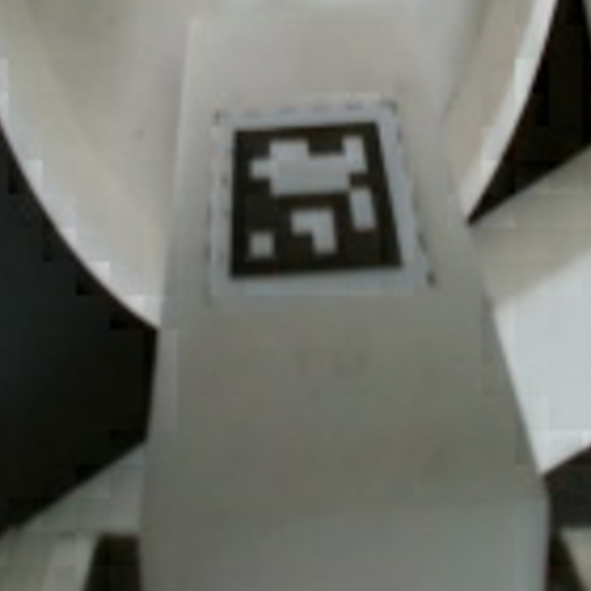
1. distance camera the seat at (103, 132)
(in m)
Roughly 0.133 m.
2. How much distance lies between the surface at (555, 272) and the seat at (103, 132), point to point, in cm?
Roughly 8.7 cm.
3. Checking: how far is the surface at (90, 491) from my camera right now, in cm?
Roughly 15.0 cm.
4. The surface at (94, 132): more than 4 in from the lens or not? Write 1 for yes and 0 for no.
1
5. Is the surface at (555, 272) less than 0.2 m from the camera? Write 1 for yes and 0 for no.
1
